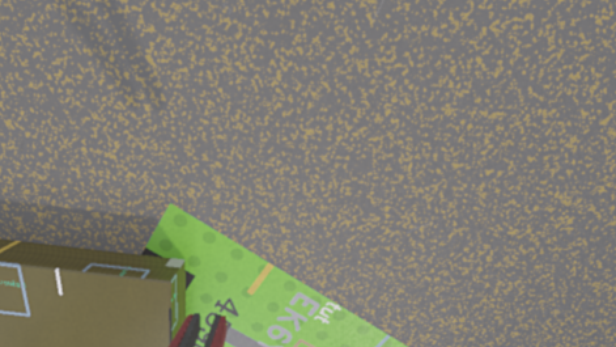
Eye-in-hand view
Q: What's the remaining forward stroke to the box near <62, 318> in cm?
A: 4.3
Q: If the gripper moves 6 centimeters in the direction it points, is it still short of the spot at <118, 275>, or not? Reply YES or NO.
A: NO
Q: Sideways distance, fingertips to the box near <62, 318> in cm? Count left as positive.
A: 9.3
